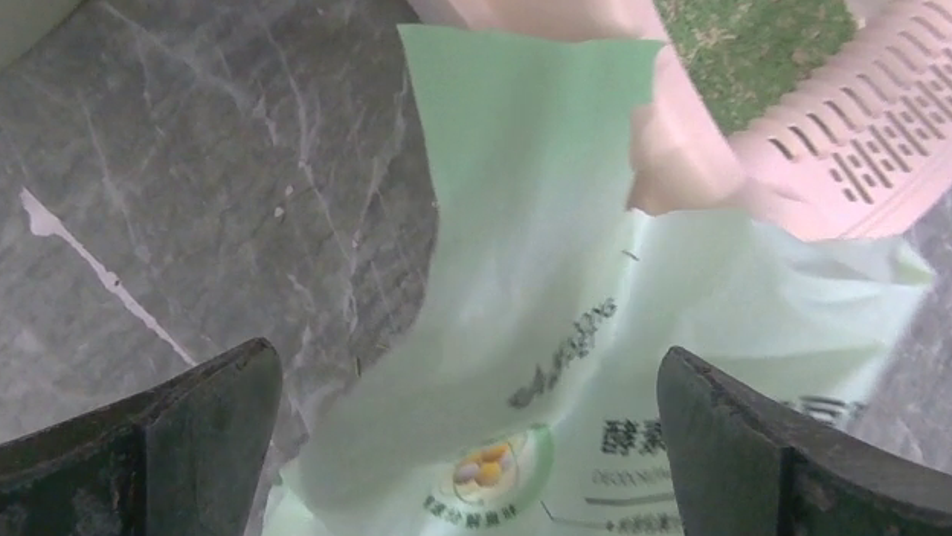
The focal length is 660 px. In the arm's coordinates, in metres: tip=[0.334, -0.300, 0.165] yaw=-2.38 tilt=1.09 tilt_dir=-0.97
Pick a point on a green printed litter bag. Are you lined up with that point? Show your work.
Green printed litter bag: pixel (475, 518)
Going straight down, the gripper lands at: (445, 361)
Gap right in the image ≈ 0.021 m
Gap up in the image ≈ -0.048 m
Image right, in the arm's axes = (cos(yaw), sin(yaw)) = (cos(-2.38), sin(-2.38)) = (-0.724, -0.690)
Image up, in the arm's axes = (-sin(yaw), cos(yaw)) = (0.690, -0.724)
Move = gap right × image right + gap up × image up = 0.021 × (-0.724, -0.690) + (-0.048) × (0.690, -0.724) = (-0.048, 0.020) m
New position = tip + move = (0.334, -0.300) + (-0.048, 0.020) = (0.286, -0.280) m
Distance to move = √((-0.048)² + 0.020²) = 0.052 m
Lined up (within 0.02 m)? 0.052 ≥ 0.02, so no
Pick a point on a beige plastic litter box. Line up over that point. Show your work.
Beige plastic litter box: pixel (849, 159)
Going straight down, the gripper lands at: (445, 361)
Gap right in the image ≈ 0.177 m
Gap up in the image ≈ 0.090 m
Image right, in the arm's axes = (cos(yaw), sin(yaw)) = (cos(-2.38), sin(-2.38)) = (-0.724, -0.690)
Image up, in the arm's axes = (-sin(yaw), cos(yaw)) = (0.690, -0.724)
Move = gap right × image right + gap up × image up = 0.177 × (-0.724, -0.690) + 0.090 × (0.690, -0.724) = (-0.066, -0.187) m
New position = tip + move = (0.334, -0.300) + (-0.066, -0.187) = (0.268, -0.487) m
Distance to move = √((-0.066)² + (-0.187)²) = 0.198 m
Already lined up (within 0.02 m)? 0.198 ≥ 0.02, so no
